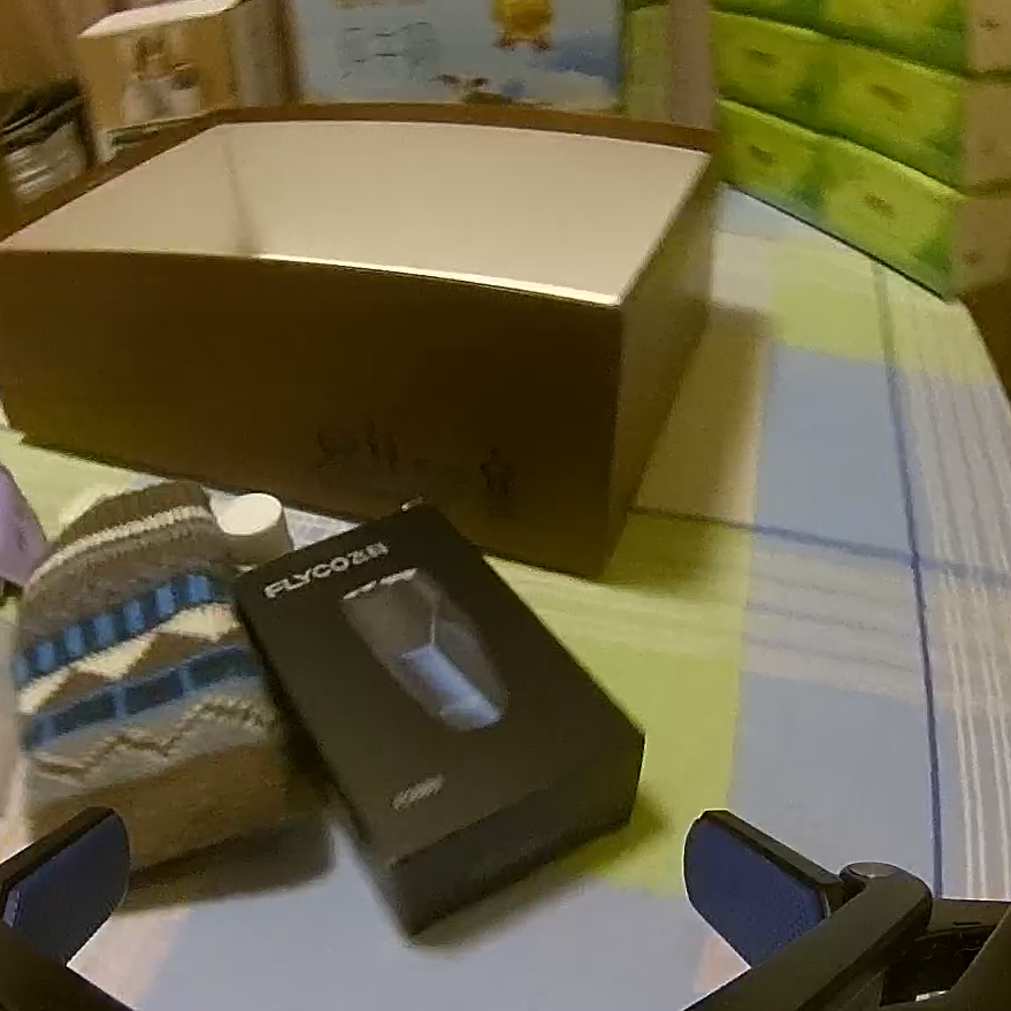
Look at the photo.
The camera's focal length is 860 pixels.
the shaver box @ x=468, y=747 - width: 7.8 centimeters
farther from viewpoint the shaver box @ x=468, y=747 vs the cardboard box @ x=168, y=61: The cardboard box
